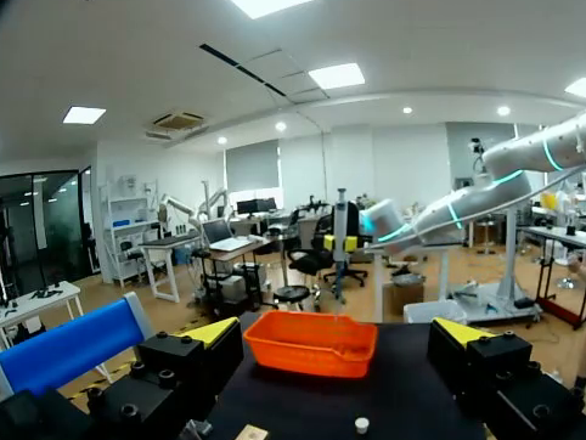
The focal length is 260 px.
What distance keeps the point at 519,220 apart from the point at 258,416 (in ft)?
15.524

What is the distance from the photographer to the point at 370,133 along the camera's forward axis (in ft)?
16.244

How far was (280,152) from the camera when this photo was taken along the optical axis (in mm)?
5902

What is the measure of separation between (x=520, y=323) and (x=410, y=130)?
14.175 ft

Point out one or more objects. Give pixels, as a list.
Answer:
- orange bin (309, 343)

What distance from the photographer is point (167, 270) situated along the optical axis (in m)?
4.340

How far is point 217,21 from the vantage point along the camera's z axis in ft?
5.074

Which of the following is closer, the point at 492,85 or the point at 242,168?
the point at 492,85

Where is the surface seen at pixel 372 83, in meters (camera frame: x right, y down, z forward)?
(1.017, -1.882, 3.044)

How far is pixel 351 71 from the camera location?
102.81 inches

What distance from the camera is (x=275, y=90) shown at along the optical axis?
3.237 m

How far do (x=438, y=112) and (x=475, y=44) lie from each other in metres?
2.339

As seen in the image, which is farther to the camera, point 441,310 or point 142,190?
point 142,190

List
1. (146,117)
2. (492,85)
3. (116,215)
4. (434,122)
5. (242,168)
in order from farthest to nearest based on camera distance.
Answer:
(242,168) > (434,122) > (116,215) > (146,117) > (492,85)

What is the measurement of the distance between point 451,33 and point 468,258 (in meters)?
3.233

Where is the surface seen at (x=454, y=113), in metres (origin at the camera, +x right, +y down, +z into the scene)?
(2.838, -1.990, 3.733)

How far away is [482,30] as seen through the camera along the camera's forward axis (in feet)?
4.508

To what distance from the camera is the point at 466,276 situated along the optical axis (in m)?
2.644
